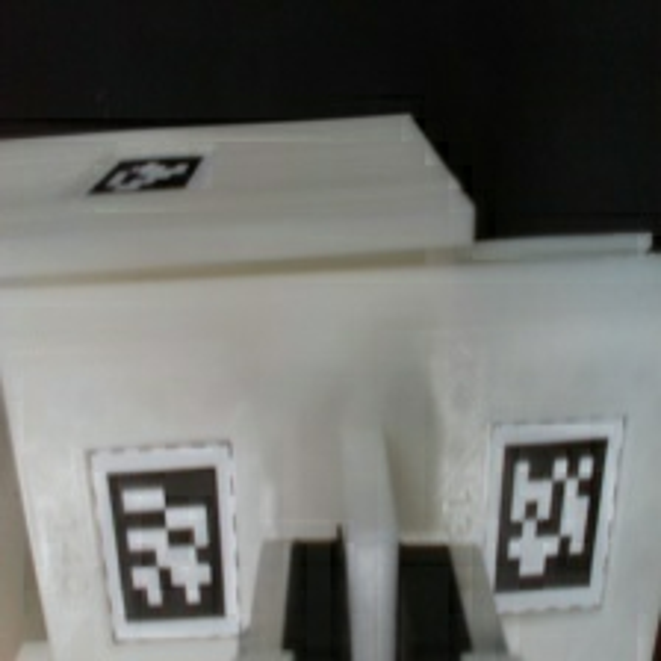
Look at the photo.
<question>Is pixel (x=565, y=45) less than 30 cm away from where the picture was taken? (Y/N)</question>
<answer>Y</answer>
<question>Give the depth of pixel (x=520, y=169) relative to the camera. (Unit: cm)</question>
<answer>About 13.3 cm.</answer>
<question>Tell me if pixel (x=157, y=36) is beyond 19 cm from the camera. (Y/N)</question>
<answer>N</answer>
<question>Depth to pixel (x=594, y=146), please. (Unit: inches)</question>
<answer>Somewhere near 5.2 in.</answer>
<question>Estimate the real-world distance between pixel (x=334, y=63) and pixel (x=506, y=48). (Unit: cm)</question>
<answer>Roughly 4.6 cm in a straight line.</answer>
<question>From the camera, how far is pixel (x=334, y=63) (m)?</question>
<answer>Its depth is about 0.126 m.</answer>
